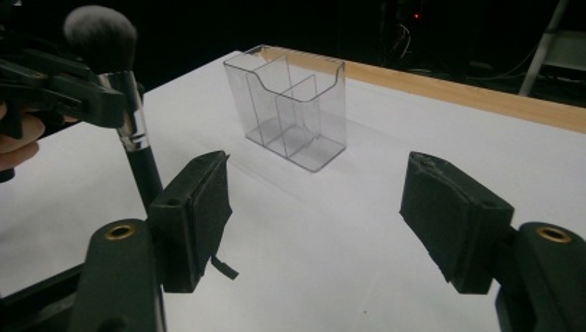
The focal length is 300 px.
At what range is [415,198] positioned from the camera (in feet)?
0.309

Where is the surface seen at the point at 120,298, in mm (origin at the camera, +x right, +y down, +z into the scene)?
(-28, 22, 49)

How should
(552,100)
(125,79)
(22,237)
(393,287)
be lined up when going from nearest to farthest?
(125,79) < (393,287) < (22,237) < (552,100)

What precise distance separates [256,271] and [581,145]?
0.338 meters

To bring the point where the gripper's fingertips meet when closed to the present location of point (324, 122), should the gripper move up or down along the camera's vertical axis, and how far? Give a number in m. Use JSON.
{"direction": "up", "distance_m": 0.050}

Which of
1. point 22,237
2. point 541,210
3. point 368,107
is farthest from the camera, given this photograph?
point 368,107

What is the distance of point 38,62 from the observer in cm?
20.7

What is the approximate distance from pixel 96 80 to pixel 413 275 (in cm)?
25.8

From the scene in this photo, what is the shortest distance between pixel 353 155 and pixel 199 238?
0.914ft

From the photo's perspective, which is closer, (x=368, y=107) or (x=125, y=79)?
(x=125, y=79)

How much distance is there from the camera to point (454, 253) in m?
0.076

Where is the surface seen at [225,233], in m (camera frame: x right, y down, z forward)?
(-0.061, 0.062, 0.277)

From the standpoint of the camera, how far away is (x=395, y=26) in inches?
66.87

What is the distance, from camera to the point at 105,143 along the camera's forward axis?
429 mm

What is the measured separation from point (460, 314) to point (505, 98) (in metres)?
0.346

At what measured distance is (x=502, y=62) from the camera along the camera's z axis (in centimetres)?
168.1

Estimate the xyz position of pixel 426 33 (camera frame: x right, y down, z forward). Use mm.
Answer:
(745, -734, 1662)

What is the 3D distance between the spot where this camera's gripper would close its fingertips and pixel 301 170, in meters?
0.217

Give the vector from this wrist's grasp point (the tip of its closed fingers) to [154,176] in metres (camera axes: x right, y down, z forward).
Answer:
(-0.106, 0.001, 0.097)

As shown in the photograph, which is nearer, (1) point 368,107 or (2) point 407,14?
(1) point 368,107

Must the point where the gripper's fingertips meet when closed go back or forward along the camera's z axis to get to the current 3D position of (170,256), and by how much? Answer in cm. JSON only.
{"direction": "back", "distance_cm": 4.1}

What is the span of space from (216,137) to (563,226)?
1.207 ft

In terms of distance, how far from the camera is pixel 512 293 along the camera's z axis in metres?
0.064

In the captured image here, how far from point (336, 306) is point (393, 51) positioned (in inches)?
72.15

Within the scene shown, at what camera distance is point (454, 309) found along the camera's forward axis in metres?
0.201

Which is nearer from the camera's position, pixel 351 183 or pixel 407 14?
pixel 351 183

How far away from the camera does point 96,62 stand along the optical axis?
0.593 feet
